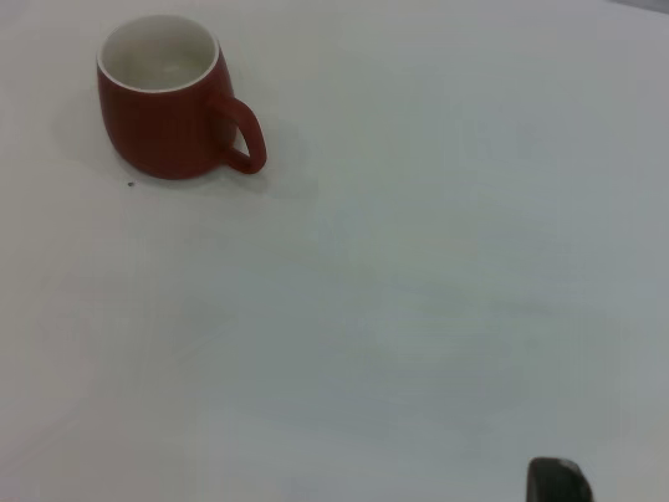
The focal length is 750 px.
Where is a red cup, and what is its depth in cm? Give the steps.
Position in the image: (163, 104)
Edge pixels: (102, 114), (232, 88)
Size in the image = sqrt((232 - 102)^2 + (114 - 88)^2) = 133 px
Physical size ≈ 9.3 cm
Distance from the camera = focal length * physical size / size in the image = 750 * 9.3 / 133 = 52.4 cm
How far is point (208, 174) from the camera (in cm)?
58.9
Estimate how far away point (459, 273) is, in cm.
56.3
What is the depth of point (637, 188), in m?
0.62
